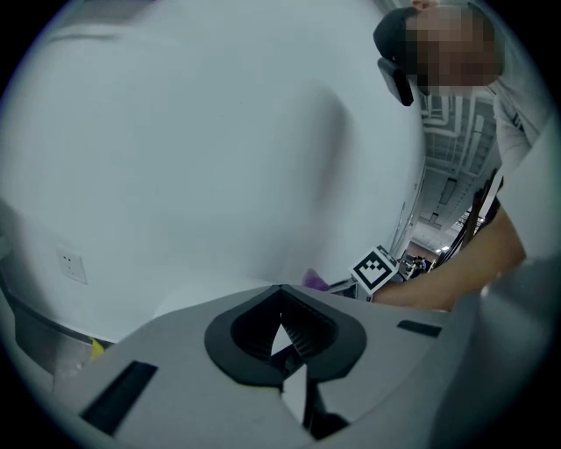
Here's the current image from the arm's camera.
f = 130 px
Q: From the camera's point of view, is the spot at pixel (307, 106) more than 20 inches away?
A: No
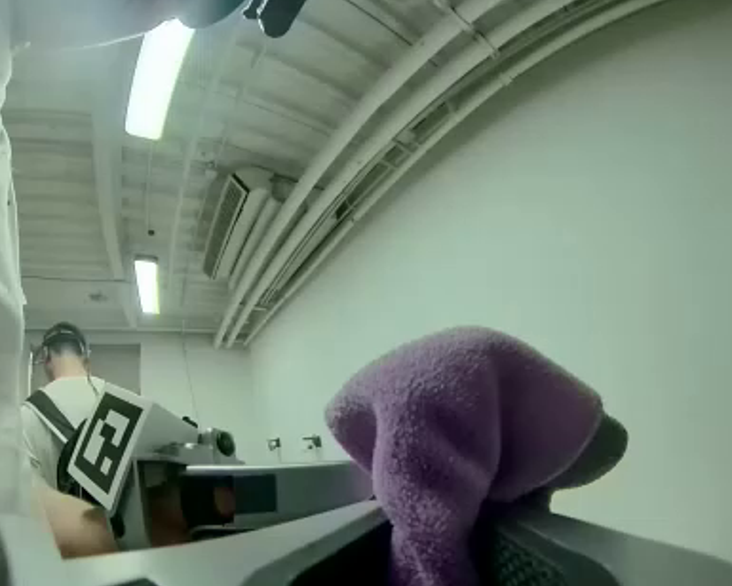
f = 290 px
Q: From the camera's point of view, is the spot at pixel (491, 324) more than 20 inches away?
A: Yes
